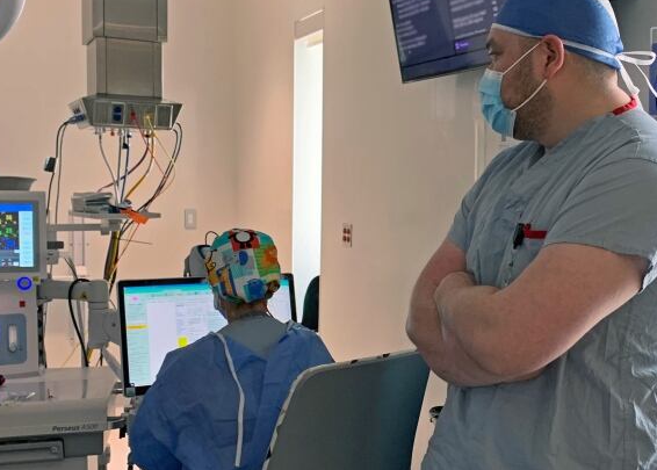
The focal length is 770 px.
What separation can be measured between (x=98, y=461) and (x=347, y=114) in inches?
72.7

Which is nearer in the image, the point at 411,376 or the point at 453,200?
the point at 411,376

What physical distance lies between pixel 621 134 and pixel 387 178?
1.96 m

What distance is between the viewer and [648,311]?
114cm

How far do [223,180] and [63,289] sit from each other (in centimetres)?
264

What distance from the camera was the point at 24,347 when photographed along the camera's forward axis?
224 cm

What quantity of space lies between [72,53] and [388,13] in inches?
84.7

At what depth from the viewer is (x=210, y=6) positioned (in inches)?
188

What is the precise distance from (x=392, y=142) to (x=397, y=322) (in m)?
0.72

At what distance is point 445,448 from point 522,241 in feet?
1.21

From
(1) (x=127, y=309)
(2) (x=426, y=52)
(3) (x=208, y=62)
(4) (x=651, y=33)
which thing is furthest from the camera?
(3) (x=208, y=62)

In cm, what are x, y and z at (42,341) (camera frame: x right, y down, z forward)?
(-89, 33, 235)

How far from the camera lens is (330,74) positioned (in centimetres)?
357

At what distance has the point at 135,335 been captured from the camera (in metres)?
2.19

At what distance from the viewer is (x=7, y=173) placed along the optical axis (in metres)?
4.21

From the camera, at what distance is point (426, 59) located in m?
2.57

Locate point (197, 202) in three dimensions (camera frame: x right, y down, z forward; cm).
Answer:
(-82, -20, 479)

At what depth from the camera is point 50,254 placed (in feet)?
7.43

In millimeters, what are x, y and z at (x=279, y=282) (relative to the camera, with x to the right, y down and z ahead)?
(-111, 107, 1714)

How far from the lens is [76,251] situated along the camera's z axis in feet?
14.2

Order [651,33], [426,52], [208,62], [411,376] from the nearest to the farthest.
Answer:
[411,376] → [651,33] → [426,52] → [208,62]

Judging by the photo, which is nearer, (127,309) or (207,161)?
(127,309)
